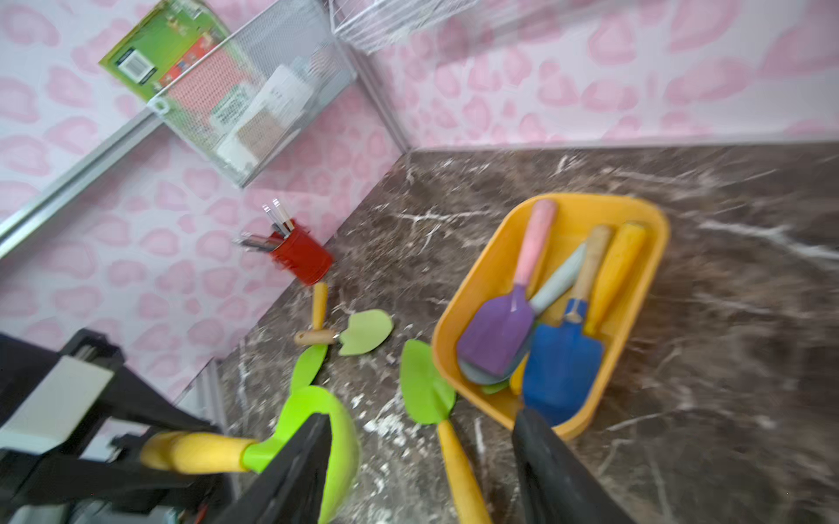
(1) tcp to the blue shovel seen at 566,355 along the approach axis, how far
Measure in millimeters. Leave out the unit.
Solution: 154
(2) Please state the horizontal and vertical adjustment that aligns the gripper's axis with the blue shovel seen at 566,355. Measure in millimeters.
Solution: 143 right; 113 down
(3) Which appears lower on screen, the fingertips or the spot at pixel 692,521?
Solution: the spot at pixel 692,521
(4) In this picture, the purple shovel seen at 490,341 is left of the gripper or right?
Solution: right
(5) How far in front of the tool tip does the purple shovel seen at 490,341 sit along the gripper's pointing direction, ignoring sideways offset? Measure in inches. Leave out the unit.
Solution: 7.7
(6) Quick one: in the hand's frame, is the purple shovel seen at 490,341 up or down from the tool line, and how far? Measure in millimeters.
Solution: 131 down
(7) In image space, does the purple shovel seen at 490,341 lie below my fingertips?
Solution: no
